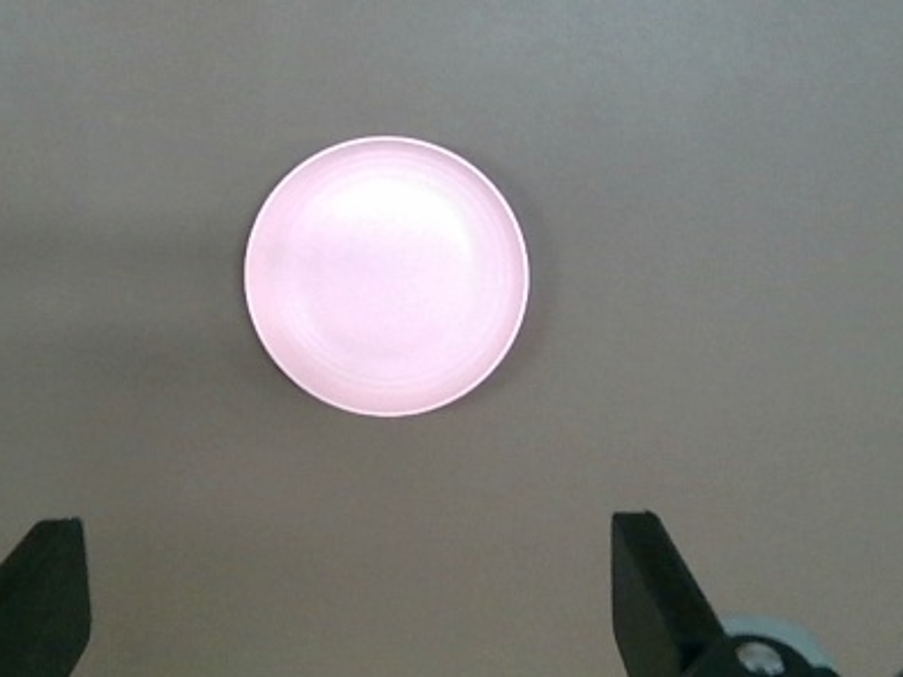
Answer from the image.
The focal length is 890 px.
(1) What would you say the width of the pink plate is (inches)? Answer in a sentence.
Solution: The pink plate has a width of 7.8 inches.
